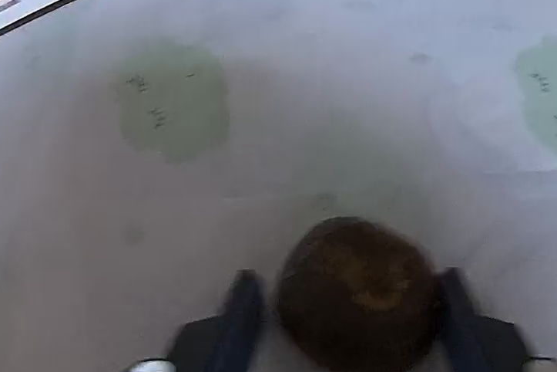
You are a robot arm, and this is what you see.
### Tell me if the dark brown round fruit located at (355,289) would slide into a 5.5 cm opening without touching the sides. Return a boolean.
True

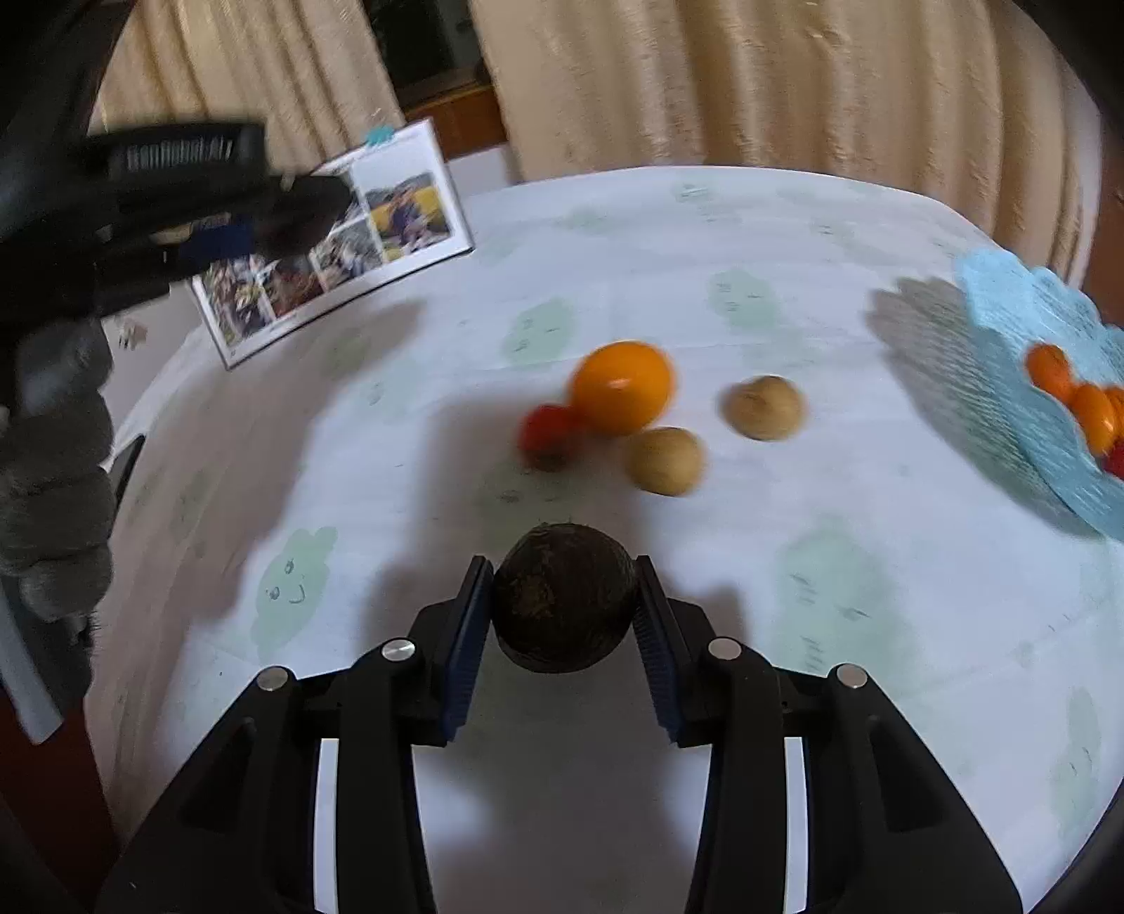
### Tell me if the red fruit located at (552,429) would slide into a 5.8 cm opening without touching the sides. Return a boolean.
True

